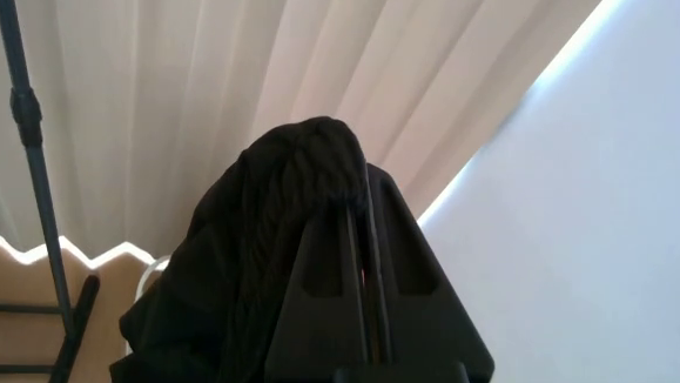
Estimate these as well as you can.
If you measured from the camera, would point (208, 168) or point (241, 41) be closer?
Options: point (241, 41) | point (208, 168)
point (241, 41)
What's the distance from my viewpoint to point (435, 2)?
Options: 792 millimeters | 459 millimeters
792 millimeters
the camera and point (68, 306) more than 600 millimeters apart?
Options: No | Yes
Yes
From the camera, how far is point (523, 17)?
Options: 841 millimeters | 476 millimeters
841 millimeters
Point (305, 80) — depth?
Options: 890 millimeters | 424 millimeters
890 millimeters
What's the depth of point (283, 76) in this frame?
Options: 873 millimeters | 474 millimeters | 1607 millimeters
873 millimeters
